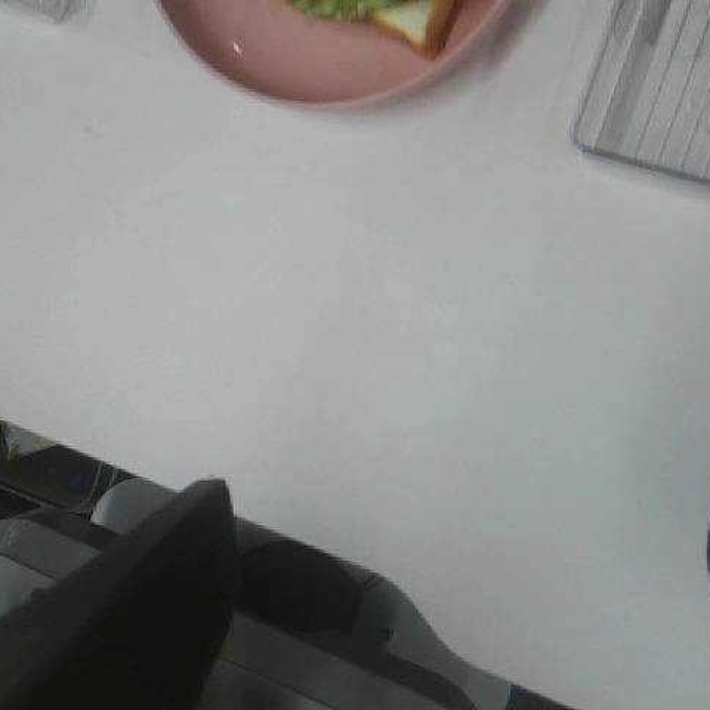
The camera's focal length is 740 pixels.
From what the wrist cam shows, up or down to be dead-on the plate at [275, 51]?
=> Up, as the camera sees it.
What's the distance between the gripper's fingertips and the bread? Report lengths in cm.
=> The bread is 29.3 centimeters away.
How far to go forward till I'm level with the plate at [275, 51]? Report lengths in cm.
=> Approx. 31.6 centimeters.
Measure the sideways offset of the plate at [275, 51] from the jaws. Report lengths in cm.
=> It comes to 8.9 centimeters left.
